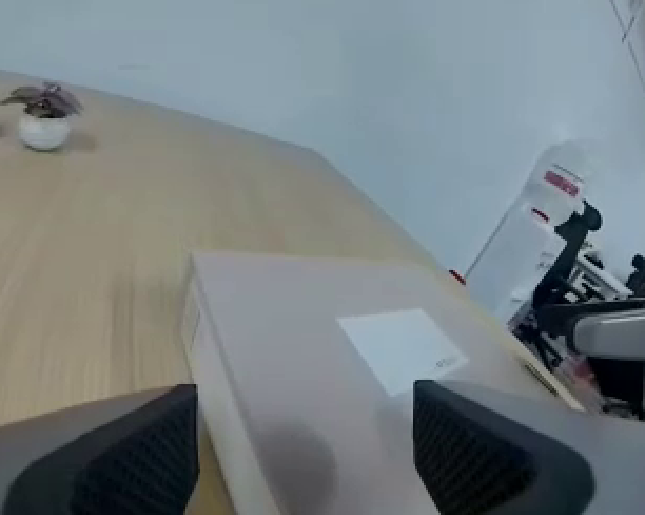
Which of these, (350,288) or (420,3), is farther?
(420,3)

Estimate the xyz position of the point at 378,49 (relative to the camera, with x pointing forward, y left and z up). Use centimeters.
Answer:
(83.7, -17.4, 62.1)

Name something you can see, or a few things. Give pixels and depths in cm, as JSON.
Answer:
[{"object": "box", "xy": [323, 391], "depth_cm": 13.8}]

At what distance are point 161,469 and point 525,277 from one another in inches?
73.17

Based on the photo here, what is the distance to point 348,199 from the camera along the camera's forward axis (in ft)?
2.08

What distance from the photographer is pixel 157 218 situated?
0.957ft

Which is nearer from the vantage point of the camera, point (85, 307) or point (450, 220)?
point (85, 307)

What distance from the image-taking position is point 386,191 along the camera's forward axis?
117.3cm

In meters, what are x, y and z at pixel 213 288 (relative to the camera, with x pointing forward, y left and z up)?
(0.163, 0.057, -0.017)

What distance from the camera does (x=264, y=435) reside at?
0.11 m

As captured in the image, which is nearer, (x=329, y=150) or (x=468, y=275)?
(x=329, y=150)

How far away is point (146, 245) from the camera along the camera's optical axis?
25.3 centimetres

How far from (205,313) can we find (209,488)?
0.280 feet

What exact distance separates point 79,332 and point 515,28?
4.964ft

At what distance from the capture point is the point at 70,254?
201mm

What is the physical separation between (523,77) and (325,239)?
4.340 ft

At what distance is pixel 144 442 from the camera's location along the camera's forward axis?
6.4cm

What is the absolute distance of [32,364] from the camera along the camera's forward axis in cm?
12.9
